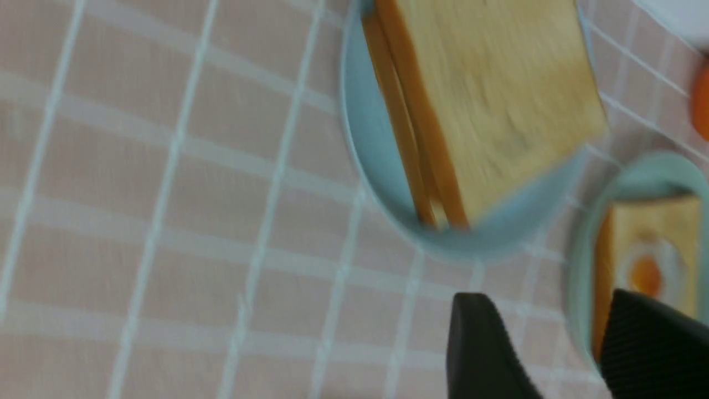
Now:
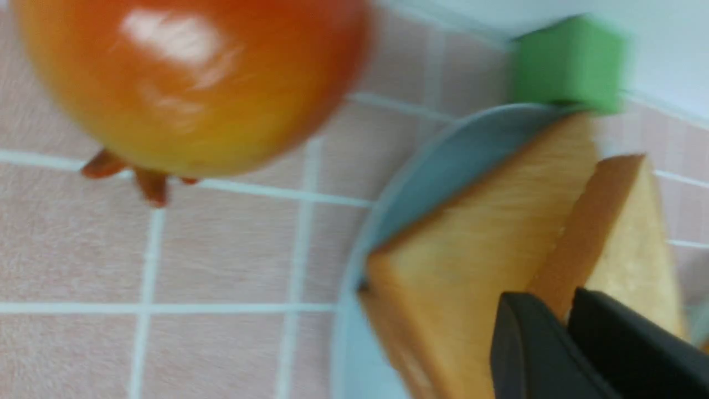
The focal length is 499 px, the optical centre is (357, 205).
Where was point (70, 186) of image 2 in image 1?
out of view
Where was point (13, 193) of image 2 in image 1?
out of view
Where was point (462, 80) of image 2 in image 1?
out of view
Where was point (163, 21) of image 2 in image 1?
out of view
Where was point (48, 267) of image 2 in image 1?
out of view
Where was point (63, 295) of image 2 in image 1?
out of view
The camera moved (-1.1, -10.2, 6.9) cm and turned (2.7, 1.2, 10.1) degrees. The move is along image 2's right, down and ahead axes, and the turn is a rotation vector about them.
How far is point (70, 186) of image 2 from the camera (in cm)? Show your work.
Same point in image 1: out of view, so can't triangulate
Estimated depth ≈ 16.5 cm
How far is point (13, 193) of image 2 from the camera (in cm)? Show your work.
Same point in image 1: out of view, so can't triangulate
Estimated depth ≈ 15.6 cm
